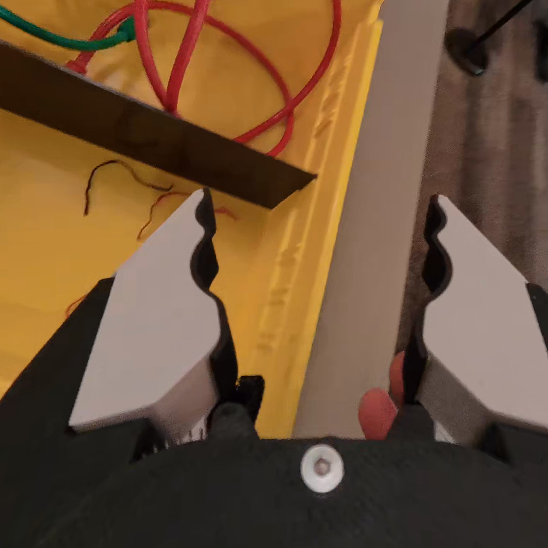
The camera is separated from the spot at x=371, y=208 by 29.6 cm.
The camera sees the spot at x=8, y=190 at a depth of 22.5 cm.
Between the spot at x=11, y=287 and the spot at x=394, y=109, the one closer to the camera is the spot at x=11, y=287.
